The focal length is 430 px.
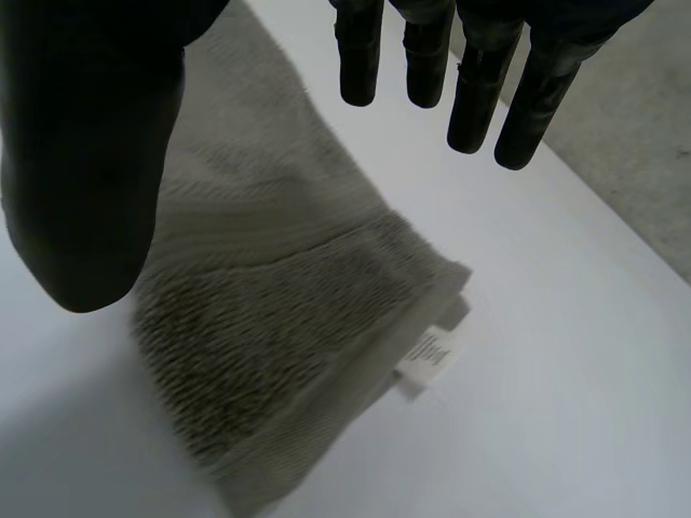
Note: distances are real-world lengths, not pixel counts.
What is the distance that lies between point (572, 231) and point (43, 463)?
1.739ft

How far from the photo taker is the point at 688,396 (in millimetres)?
383

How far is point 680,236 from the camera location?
0.58 metres

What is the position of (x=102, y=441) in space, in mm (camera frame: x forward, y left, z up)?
(185, 105, -82)

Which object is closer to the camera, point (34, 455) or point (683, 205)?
point (34, 455)

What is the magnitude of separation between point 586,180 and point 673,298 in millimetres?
200

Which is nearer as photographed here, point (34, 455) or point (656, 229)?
point (34, 455)

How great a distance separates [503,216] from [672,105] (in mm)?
314

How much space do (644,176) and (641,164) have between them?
17 mm

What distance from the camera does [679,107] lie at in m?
0.54

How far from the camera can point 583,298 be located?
15.87 inches

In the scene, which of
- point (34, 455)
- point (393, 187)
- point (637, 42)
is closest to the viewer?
point (34, 455)

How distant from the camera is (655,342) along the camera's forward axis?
0.42 metres

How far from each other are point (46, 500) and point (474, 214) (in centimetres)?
38.1

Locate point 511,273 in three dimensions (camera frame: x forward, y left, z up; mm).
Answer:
(375, -150, -16)

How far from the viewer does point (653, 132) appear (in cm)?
56.4

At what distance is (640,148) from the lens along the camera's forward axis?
1.895ft

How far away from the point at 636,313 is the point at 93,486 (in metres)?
0.49

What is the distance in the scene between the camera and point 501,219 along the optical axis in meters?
0.44

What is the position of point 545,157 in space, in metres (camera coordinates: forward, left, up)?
(0.610, -0.294, 0.142)

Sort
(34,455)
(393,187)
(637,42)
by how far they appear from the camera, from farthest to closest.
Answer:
(637,42), (393,187), (34,455)

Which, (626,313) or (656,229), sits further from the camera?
(656,229)

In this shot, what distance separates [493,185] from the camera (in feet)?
1.56
